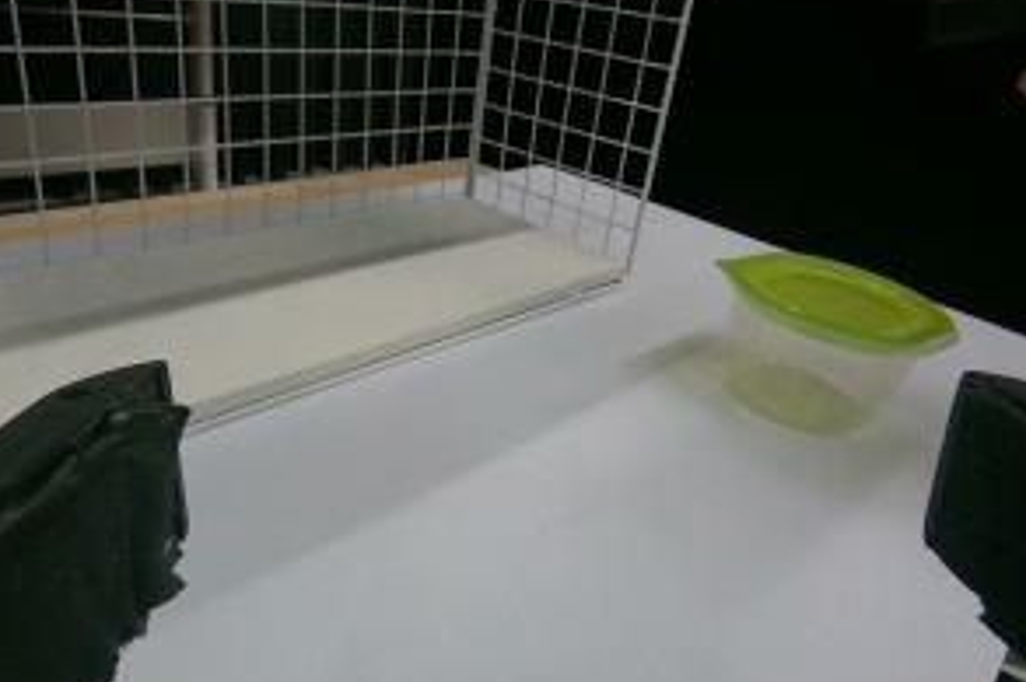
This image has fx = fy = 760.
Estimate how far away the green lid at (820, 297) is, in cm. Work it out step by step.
Actual size: about 10.7 cm
Endpoints: (724, 270), (952, 335)
Size in pixels = sqrt((952 - 724)^2 + (335 - 270)^2) = 237 px
Depth = focal length * actual size / size in pixels = 760 * 10.7 / 237 = 34.3 cm
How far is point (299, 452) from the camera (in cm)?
30.8
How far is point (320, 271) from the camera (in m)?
0.432
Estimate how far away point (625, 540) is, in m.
0.289
